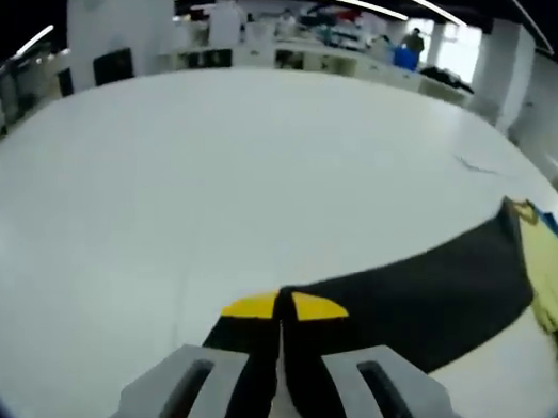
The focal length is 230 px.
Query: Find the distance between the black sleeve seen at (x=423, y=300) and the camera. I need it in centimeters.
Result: 14.1 centimeters
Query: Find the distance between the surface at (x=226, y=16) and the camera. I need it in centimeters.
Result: 139.5 centimeters
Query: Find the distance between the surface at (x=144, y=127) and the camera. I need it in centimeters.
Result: 32.7 centimeters
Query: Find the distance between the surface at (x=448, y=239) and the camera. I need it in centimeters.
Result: 18.8 centimeters
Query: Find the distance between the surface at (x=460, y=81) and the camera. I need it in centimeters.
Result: 238.9 centimeters
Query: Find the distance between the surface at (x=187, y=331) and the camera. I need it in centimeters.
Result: 12.3 centimeters
